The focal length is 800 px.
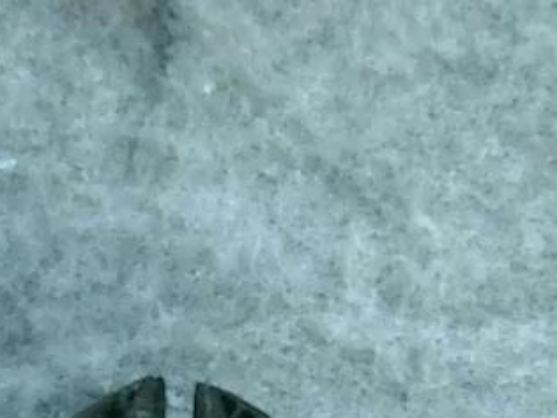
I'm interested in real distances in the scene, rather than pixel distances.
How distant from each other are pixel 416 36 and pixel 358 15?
0.037 ft

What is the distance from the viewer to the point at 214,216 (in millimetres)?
136

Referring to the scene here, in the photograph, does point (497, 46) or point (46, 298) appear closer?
point (46, 298)

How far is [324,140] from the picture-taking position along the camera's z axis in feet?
0.465

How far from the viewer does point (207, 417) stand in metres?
0.112

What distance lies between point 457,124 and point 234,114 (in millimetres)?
40

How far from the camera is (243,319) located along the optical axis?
0.134 metres

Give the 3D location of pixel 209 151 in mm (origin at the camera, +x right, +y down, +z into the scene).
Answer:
(-12, -10, 138)

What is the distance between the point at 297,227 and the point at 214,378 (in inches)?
1.16

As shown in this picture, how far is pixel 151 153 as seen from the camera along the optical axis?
137 mm

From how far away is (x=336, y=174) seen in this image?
14.1 cm

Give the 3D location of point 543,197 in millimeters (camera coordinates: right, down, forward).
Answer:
(47, -2, 146)

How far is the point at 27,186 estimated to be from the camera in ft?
0.435

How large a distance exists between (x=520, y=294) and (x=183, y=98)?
6.9 centimetres

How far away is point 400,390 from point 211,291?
0.120 ft

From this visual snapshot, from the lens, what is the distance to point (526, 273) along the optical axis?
0.471 feet

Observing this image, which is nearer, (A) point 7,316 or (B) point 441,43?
(A) point 7,316

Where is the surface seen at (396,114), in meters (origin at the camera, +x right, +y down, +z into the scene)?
(0.021, -0.017, 0.145)

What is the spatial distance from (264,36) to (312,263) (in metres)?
0.041

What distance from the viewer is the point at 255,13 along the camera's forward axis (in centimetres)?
14.4
